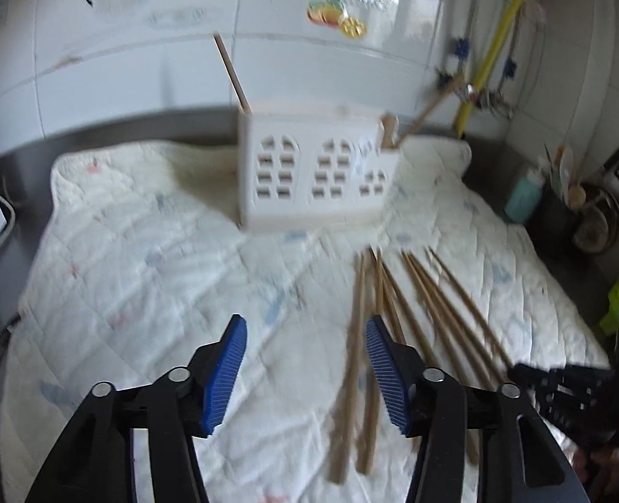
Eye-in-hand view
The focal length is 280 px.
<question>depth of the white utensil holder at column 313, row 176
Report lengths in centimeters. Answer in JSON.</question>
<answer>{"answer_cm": 28.9}</answer>
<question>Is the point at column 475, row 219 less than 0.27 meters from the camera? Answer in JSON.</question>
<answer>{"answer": false}</answer>
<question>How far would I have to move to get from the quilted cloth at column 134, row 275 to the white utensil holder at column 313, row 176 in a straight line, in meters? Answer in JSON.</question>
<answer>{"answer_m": 0.218}</answer>
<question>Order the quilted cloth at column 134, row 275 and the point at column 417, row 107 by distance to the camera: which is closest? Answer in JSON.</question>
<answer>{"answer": "quilted cloth at column 134, row 275"}</answer>
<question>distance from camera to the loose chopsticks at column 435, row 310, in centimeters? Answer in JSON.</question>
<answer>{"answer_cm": 26.3}</answer>
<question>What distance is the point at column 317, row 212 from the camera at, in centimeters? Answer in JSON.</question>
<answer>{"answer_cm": 32.5}</answer>
